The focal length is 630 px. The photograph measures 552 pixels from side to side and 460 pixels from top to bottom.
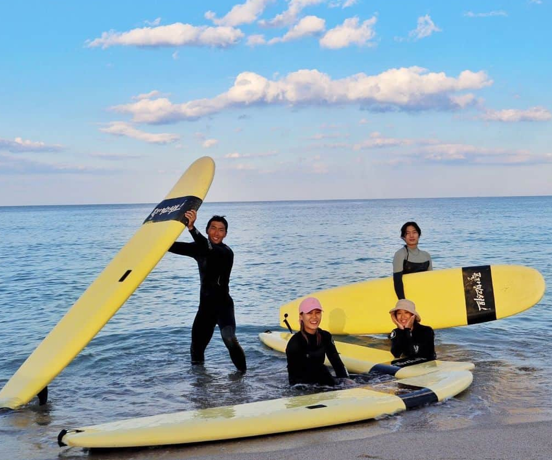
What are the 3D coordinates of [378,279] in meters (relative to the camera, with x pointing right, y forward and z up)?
(1.39, 8.55, -0.68)

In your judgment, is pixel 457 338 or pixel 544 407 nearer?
pixel 544 407

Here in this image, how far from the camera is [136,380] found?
6568 millimetres

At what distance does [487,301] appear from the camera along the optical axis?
801cm

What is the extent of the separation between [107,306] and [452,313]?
4.37 m

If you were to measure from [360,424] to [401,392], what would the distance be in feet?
2.21

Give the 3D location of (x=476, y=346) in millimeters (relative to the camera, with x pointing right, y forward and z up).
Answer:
(2442, 7721, -1423)

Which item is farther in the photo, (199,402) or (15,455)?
(199,402)

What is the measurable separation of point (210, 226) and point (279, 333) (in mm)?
2492

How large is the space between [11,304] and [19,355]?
4964 millimetres

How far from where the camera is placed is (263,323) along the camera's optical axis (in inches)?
383

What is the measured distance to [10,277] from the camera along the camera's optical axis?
672 inches

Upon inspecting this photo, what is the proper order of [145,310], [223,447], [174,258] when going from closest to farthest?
[223,447] < [145,310] < [174,258]

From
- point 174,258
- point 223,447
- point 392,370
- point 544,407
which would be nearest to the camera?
point 223,447

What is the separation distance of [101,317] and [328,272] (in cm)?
1170

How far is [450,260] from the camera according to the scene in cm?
1962

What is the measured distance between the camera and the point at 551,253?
20.4m

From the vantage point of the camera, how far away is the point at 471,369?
6.15m

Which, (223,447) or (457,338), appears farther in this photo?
(457,338)

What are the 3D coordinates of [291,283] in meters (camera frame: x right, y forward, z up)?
(0.35, 14.86, -1.25)

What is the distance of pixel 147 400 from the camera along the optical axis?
19.1ft

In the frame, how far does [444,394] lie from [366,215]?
64.4 metres

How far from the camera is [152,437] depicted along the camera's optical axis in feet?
13.6
